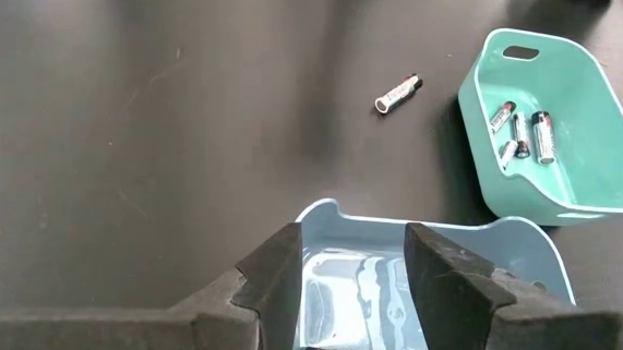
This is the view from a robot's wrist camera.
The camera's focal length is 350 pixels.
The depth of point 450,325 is 3 in.
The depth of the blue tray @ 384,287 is 9 in.
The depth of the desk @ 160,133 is 10 in.
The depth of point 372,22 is 13 in.
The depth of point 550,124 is 12 in.
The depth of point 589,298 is 10 in.
